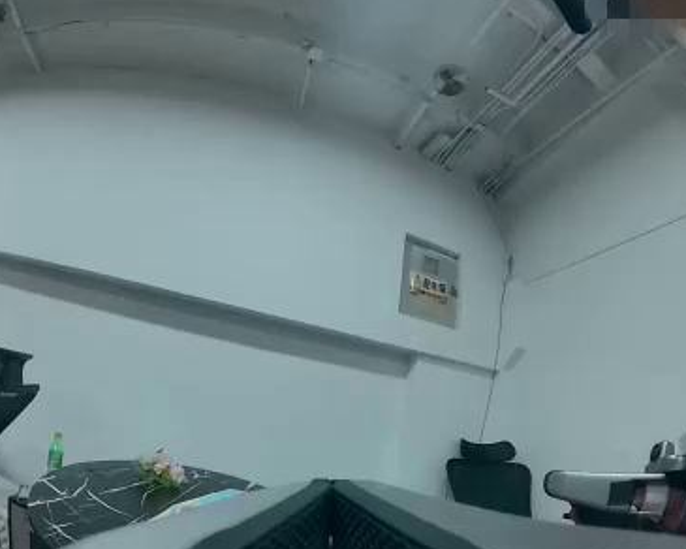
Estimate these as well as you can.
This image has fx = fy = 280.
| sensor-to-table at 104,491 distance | 1.5 feet |
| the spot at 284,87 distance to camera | 6.5 feet |
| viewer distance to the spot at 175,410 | 3.8 feet |
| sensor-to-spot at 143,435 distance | 3.5 feet |
